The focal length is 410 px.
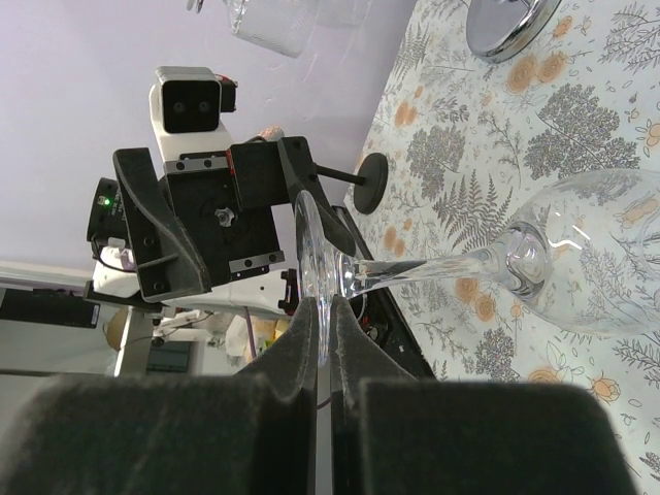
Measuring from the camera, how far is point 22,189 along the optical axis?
31.46 inches

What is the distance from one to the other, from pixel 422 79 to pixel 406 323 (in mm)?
386

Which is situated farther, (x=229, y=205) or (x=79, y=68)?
(x=79, y=68)

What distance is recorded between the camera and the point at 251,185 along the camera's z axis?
30.5 centimetres

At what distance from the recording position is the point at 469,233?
1.551 ft

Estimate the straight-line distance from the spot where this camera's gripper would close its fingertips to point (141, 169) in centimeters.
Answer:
17.3

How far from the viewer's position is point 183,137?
30.0 centimetres

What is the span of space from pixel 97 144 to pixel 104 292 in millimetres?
373

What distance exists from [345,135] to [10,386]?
320.8 cm

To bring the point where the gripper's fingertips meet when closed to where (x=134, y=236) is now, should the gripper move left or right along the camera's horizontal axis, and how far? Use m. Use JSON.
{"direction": "left", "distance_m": 0.123}

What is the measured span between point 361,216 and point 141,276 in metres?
0.572

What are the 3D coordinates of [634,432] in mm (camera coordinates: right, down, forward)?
(208, 123, 274)

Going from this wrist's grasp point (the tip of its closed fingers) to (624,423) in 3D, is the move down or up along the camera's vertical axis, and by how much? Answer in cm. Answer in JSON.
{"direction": "down", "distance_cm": 10.1}

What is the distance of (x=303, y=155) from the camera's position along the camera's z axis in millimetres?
311

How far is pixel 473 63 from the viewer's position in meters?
0.521

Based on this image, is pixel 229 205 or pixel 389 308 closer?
pixel 229 205

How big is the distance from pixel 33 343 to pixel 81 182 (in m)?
2.823

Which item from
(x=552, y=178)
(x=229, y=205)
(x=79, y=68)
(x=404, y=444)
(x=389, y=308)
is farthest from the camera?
(x=79, y=68)

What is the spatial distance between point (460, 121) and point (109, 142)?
65.3 cm

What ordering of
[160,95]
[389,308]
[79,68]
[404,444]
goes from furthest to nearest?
[79,68] → [389,308] → [160,95] → [404,444]

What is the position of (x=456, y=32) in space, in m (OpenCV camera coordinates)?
(0.180, -0.314, 0.574)

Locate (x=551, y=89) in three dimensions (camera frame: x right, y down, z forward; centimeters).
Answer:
(21.6, -15.9, 39.3)

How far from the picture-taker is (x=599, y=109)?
340mm

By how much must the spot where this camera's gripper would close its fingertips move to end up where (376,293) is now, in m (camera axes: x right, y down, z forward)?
(0.077, 0.048, 0.515)

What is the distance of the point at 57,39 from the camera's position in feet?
2.236

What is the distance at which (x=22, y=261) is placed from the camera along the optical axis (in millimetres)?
877

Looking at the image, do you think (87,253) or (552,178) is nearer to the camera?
(552,178)
